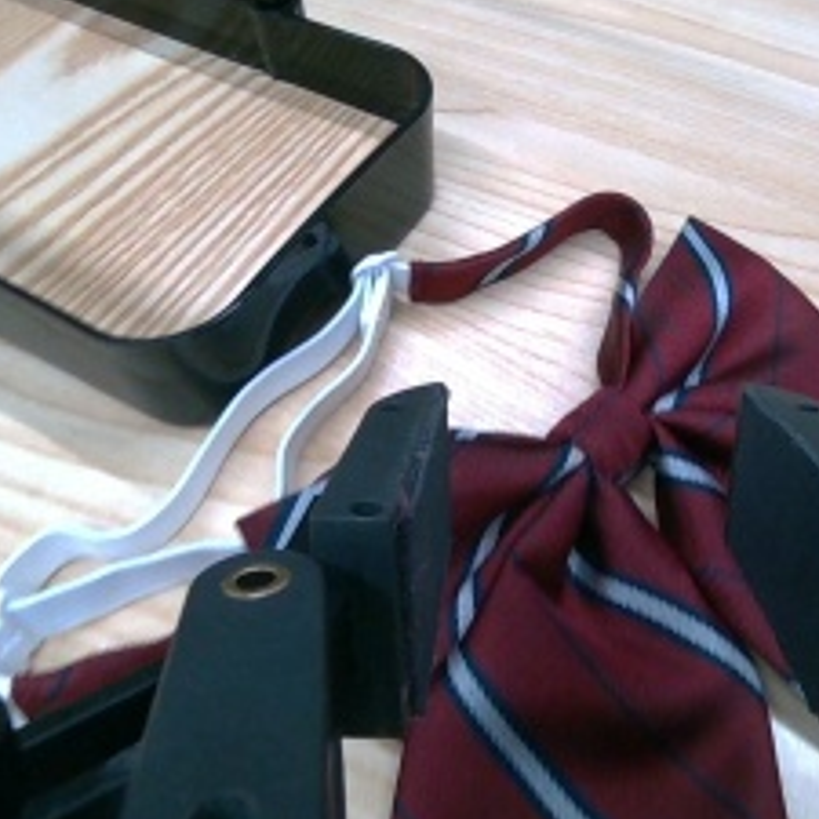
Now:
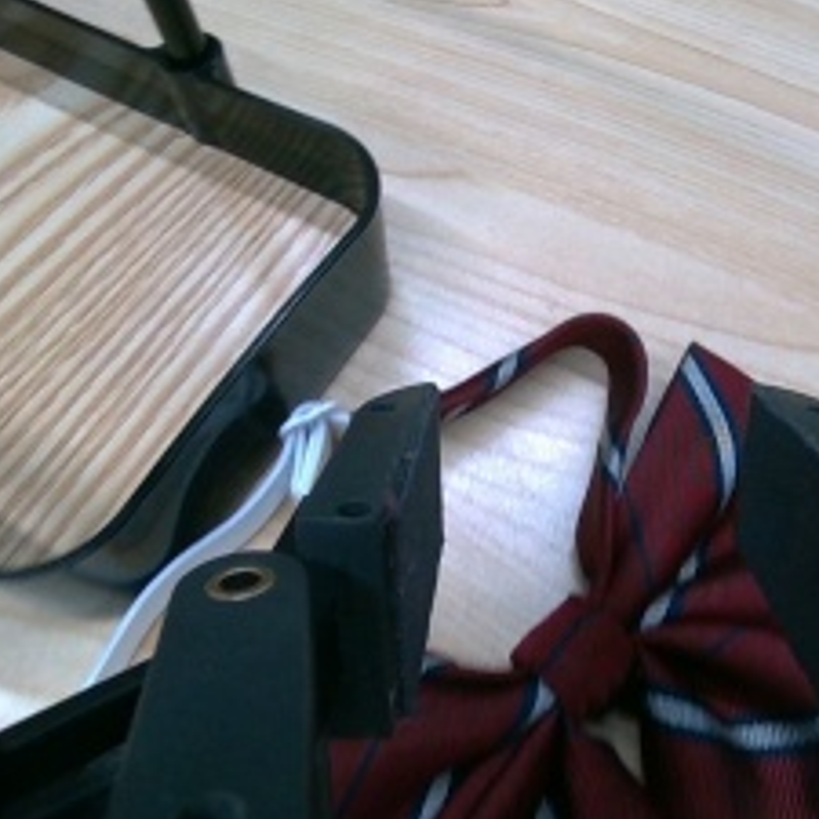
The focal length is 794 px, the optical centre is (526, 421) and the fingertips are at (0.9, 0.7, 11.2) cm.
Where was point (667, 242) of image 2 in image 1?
[666, 158]
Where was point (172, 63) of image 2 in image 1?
[262, 5]
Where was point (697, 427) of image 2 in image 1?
[697, 273]
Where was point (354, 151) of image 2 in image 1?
[410, 65]
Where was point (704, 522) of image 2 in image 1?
[704, 344]
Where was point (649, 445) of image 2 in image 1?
[656, 284]
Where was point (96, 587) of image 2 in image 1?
[191, 387]
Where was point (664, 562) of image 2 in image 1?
[673, 369]
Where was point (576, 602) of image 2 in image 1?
[601, 395]
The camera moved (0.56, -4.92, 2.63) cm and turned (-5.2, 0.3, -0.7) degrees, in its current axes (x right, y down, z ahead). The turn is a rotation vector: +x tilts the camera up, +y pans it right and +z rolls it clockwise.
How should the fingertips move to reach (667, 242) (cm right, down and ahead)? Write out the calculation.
Same point in image 1: (666, 158)
Lens distortion: small
With the camera's turn undone = (666, 158) rotated by (5.2, -0.3, 0.7) degrees = (670, 77)
Shift in y = 77 - 242 = -165 px
Pixels from centre = 77 - 421 = -344 px
Depth = (focal length * move down - pixels from centre * move ahead) / shift = (794 * (-4.92) - (-344) * 2.63) / (-165) = (-3906.48 - (-904.72)) / (-165) = -3001.76 / (-165) = 18.2 cm
Right of the camera = (x - centre x) * depth / focal length = (667 - 526) * 18.2 / 794 = 3.2 cm
Down from the camera = (y - centre y) * depth / focal length = (242 - 421) * 18.2 / 794 = -4.1 cm
From the fingertips = (right, down, depth) - fingertips = (3.2, -4.1, 18.2) - (0.9, 0.7, 11.2) = (2.3, -4.8, 7.0) cm
Between the fingers? no
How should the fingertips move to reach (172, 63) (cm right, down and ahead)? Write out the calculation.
Same point in image 1: (262, 5)
Lens distortion: small
With the camera's turn undone = (262, 5) rotated by (5.2, -0.3, 0.7) degrees = (249, -96)
Shift in y = -96 - 63 = -159 px
Pixels from centre = -96 - 421 = -517 px
Depth = (focal length * move down - pixels from centre * move ahead) / shift = (794 * (-4.92) - (-517) * 2.63) / (-159) = (-3906.48 - (-1359.71)) / (-159) = -2546.77 / (-159) = 16.0 cm
Right of the camera = (x - centre x) * depth / focal length = (172 - 526) * 16.0 / 794 = -7.1 cm
Down from the camera = (y - centre y) * depth / focal length = (63 - 421) * 16.0 / 794 = -7.2 cm
From the fingertips = (right, down, depth) - fingertips = (-7.1, -7.2, 16.0) - (0.9, 0.7, 11.2) = (-8.0, -7.9, 4.8) cm
Between the fingers? no
